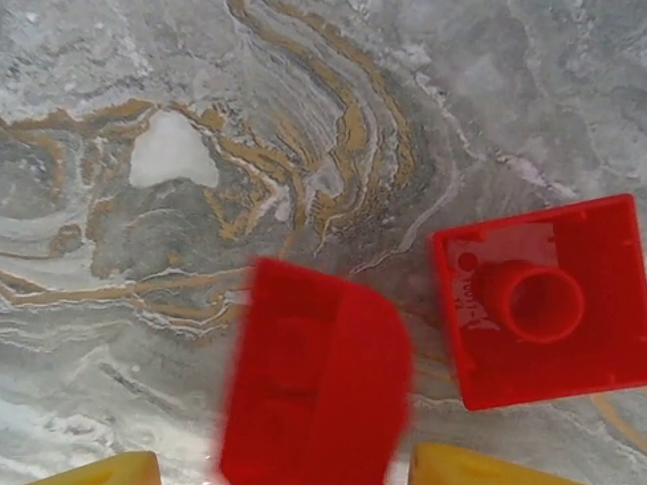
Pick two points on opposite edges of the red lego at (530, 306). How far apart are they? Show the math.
Actual span ≈ 3.2 cm
Endpoints: (447, 321), (645, 287)
Span in pixels = sqrt((645 - 447)^2 + (321 - 287)^2) = 201 px
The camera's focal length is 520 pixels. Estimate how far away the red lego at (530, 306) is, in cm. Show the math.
Distance from the camera = focal length * actual span / span in pixels = 520 * 3.2 / 201 = 8.3 cm
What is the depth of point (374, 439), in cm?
8.2
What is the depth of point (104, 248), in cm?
12.4
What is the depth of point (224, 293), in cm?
11.9
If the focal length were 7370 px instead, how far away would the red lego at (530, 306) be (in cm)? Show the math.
Distance from the camera = focal length * actual span / span in pixels = 7370 * 3.2 / 201 = 117.3 cm
